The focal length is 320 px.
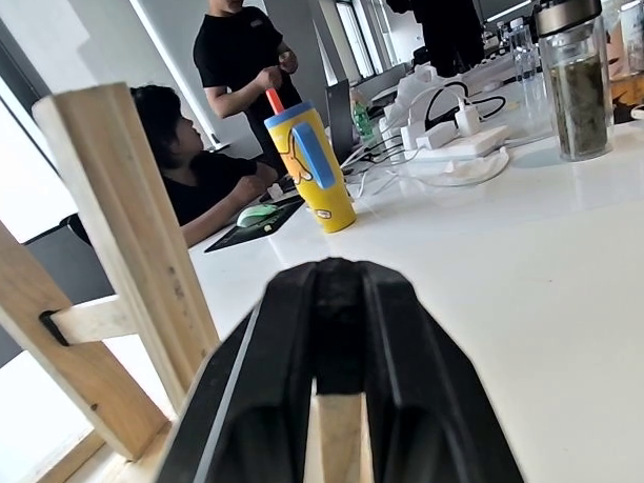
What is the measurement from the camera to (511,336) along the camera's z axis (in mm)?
219

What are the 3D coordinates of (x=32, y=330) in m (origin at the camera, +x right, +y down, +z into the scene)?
(-0.197, 0.061, 0.216)

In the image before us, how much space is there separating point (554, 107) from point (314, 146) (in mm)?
319

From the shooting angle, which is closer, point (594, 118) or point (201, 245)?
point (594, 118)

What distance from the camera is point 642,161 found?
34.1cm

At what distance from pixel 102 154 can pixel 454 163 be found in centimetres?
53.9

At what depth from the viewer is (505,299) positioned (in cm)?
25.2

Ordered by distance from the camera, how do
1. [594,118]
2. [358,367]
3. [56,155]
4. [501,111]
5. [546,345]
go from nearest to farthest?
[358,367] < [56,155] < [546,345] < [594,118] < [501,111]

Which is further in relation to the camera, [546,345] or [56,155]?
[546,345]

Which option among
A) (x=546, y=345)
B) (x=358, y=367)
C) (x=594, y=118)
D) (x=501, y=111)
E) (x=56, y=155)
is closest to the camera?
(x=358, y=367)

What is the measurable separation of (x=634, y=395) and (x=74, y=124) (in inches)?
11.20

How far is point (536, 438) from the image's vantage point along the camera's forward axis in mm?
156

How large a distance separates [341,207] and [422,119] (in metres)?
0.34

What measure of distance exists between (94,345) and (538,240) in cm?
38.9

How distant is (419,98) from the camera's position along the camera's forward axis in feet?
2.45

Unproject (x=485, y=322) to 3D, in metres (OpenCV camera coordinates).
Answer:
(0.126, 0.062, 0.240)

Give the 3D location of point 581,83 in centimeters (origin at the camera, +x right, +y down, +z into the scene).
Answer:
(30.1, -18.3, 37.4)

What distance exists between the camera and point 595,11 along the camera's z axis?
1.113 ft

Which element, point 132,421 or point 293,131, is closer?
point 132,421

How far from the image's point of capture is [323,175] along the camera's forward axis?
500mm

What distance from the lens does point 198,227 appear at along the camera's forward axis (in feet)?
3.25

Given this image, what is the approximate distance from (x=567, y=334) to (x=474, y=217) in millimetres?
218

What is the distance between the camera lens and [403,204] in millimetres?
537
